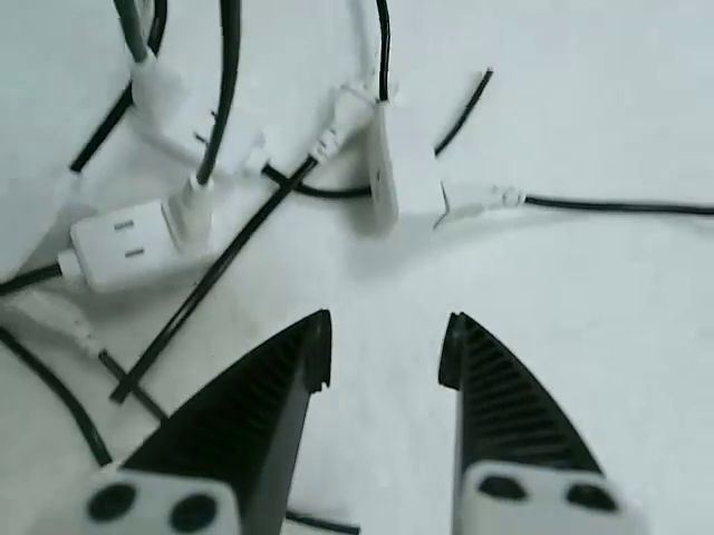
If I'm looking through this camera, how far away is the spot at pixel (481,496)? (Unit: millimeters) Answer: 74 mm
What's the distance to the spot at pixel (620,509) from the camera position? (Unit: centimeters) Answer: 7.1 cm
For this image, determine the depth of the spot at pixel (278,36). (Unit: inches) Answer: 9.1 in
